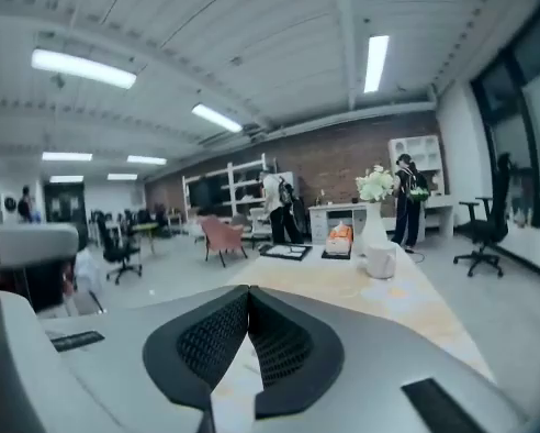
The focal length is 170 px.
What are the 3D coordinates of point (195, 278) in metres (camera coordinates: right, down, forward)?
(-1.111, 0.970, 2.324)

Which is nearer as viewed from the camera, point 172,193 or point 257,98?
point 257,98

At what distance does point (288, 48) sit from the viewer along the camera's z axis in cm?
152.8

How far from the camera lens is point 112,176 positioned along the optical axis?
430.4cm

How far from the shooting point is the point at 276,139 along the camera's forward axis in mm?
4039

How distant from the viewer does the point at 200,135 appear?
3.916 m

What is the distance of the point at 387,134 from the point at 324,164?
157.1 centimetres

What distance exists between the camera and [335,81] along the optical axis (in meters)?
2.291

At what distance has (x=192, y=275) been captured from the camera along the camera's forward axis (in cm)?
242.6

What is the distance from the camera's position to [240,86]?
2.216 metres

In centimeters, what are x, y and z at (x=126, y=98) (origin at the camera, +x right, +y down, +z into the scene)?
(-229.0, -189.4, 170.4)

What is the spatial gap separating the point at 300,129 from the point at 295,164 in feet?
2.816

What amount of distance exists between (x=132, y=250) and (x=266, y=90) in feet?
11.570

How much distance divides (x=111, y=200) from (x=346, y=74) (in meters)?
7.791

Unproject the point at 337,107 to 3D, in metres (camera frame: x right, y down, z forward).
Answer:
(1.592, -2.432, 3.213)

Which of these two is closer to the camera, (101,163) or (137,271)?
(137,271)

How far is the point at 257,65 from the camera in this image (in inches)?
70.37

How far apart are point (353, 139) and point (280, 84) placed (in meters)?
2.035

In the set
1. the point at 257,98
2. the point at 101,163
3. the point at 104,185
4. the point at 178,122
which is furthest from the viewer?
the point at 104,185

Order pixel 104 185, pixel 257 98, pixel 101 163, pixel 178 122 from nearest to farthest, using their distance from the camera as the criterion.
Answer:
pixel 257 98 < pixel 178 122 < pixel 101 163 < pixel 104 185

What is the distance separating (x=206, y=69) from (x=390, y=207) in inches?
167.47

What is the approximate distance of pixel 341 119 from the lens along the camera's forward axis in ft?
10.065
